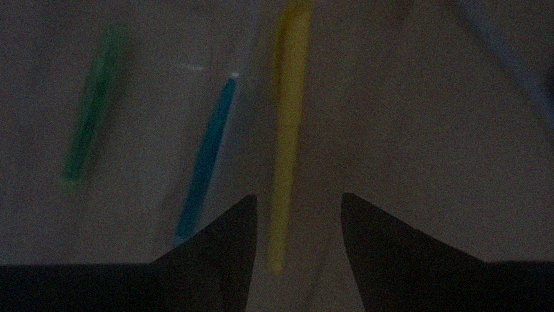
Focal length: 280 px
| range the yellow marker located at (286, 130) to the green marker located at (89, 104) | 0.102 m |
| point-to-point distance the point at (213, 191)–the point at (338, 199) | 0.065 m |
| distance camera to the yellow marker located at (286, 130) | 0.131 m |
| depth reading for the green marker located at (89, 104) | 0.142 m |
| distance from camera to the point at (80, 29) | 0.146 m |
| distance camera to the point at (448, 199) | 0.140 m |
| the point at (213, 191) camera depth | 0.147 m |
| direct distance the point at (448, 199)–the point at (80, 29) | 0.209 m |
